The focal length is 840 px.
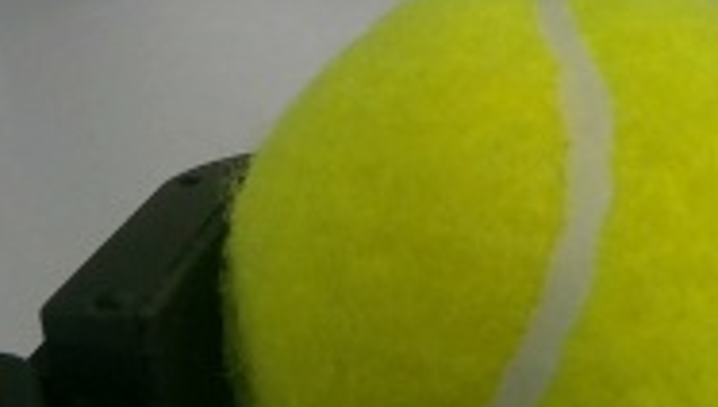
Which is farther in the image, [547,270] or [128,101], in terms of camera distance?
[128,101]

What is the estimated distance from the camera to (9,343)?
227 millimetres

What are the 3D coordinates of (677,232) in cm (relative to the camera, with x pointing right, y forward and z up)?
(2.4, 6.0, -0.2)

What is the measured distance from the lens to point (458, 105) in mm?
68

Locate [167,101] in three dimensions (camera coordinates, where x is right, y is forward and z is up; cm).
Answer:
(-5.2, 24.5, 2.8)

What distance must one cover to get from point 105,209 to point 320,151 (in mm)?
173

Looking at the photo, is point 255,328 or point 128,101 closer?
point 255,328

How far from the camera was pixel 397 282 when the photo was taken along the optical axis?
0.066 metres

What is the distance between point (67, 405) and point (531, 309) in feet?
0.141

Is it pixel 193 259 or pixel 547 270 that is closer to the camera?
pixel 547 270

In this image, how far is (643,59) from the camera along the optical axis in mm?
67

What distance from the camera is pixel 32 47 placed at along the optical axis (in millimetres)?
260

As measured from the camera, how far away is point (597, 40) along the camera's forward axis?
6.9 centimetres

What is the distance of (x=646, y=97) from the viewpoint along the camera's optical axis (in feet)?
0.213

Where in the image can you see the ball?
(574, 324)

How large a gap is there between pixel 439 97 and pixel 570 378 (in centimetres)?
2.5

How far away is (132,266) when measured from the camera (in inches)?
3.25

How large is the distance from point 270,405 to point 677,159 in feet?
0.136
